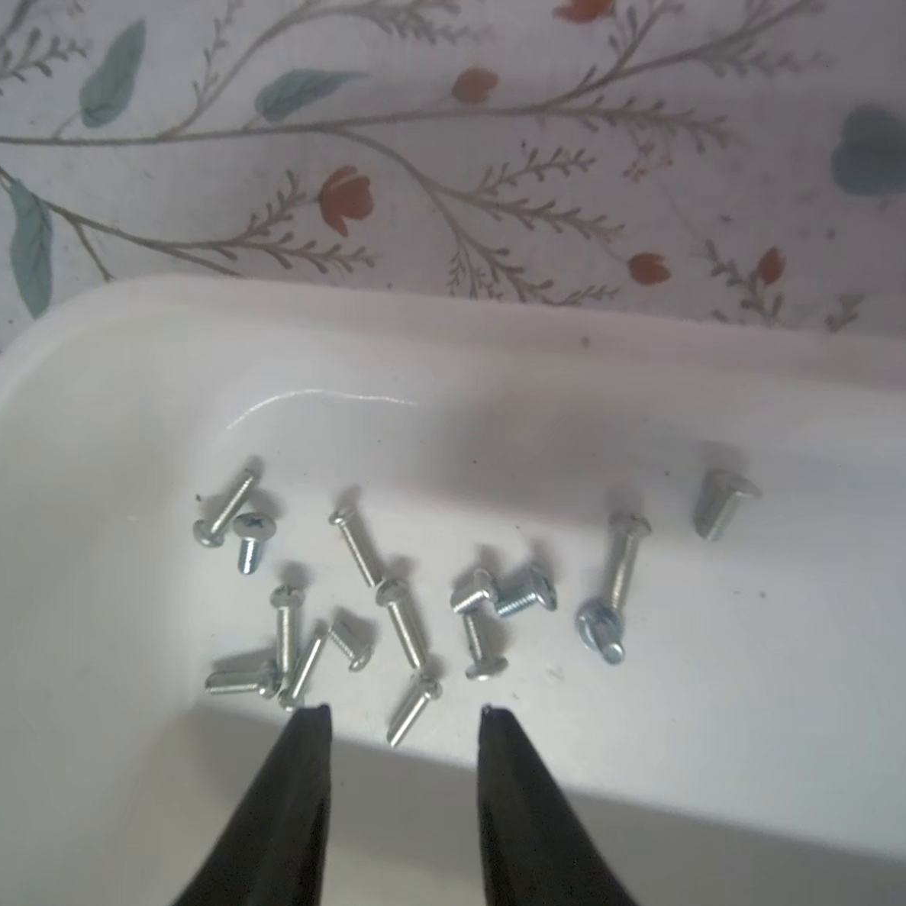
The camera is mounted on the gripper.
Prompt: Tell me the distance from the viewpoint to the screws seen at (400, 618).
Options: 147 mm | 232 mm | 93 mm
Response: 147 mm

